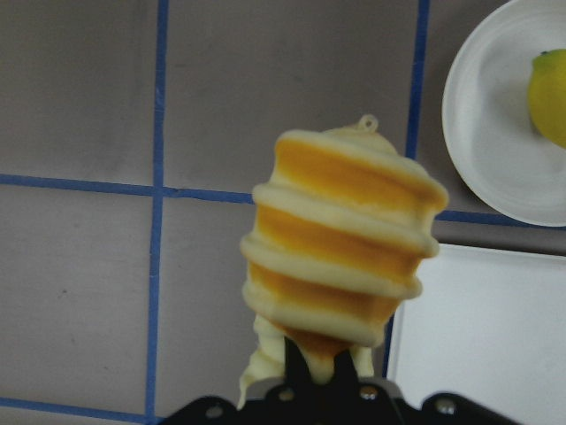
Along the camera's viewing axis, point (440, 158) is 38.1 cm out.
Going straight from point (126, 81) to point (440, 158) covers 30.4 cm.
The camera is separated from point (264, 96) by 38.4 cm.
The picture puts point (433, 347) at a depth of 40.1 cm.
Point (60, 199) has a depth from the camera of 40.7 cm.
